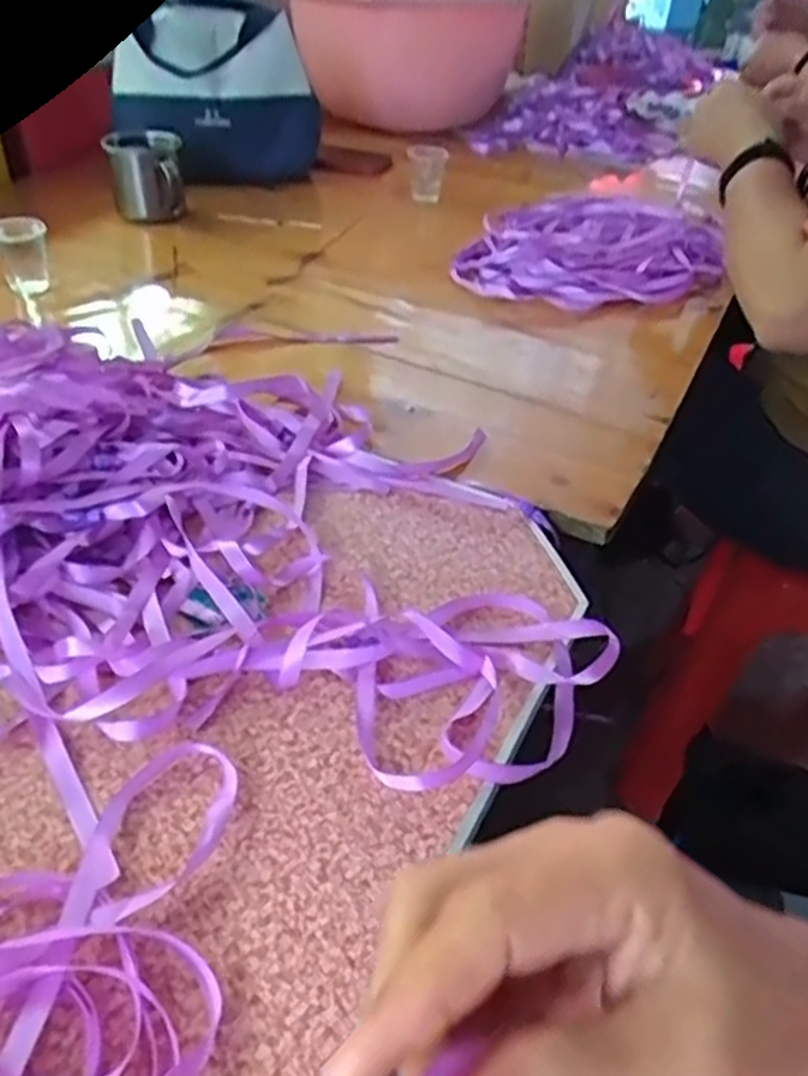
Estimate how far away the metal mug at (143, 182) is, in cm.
93.2
